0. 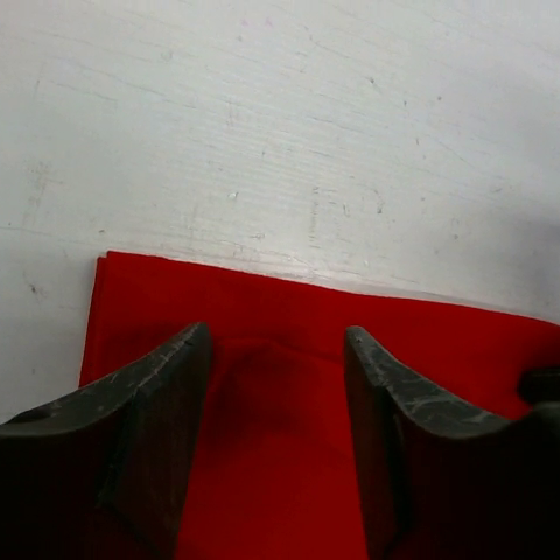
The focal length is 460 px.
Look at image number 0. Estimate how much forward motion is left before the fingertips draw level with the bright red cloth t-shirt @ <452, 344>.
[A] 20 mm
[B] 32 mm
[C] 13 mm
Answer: [B] 32 mm
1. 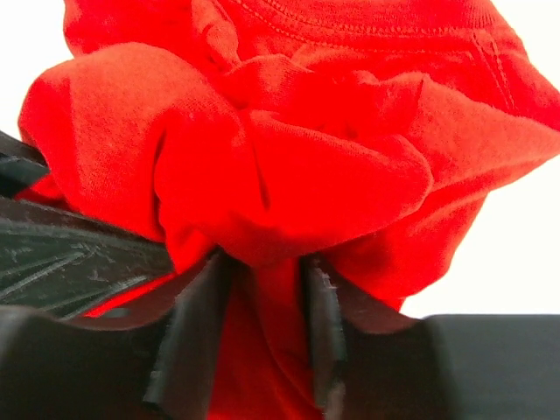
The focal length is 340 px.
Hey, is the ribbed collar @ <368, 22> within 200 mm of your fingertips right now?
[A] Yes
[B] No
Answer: [A] Yes
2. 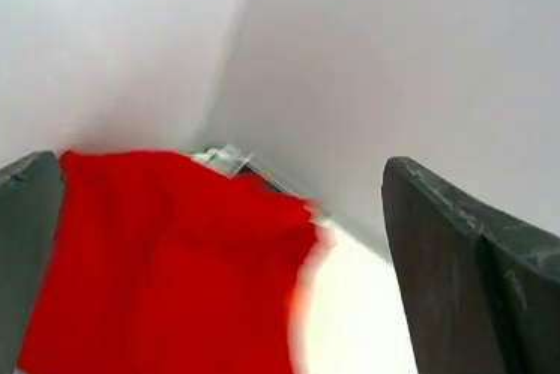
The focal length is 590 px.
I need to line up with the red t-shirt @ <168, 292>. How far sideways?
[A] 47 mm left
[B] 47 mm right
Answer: [A] 47 mm left
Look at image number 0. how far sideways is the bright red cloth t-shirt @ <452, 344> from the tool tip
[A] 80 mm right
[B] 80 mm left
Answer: [A] 80 mm right
